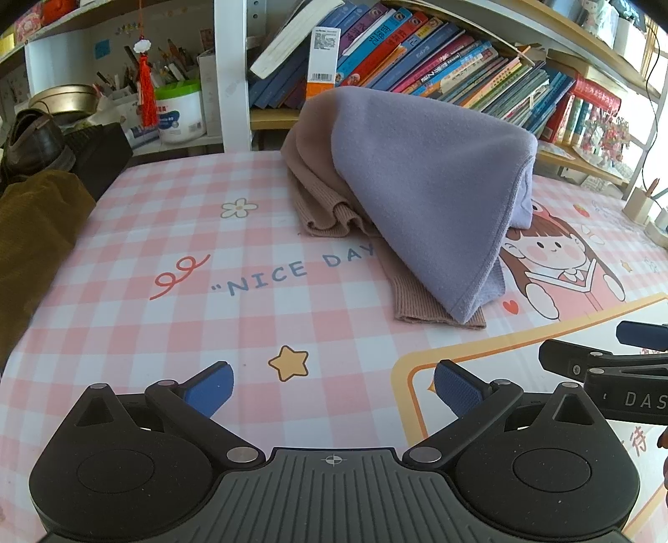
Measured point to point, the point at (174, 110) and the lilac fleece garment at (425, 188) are 405 millimetres apart.
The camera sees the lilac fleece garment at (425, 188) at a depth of 227 millimetres.
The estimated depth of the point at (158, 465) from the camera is 50 millimetres.
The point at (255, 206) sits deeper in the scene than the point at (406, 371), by 114 millimetres.
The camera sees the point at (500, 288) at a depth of 235 millimetres.
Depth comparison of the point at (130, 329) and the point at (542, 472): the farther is the point at (130, 329).
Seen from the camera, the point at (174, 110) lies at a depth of 380 millimetres.
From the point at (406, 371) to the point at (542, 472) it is 148 millimetres.
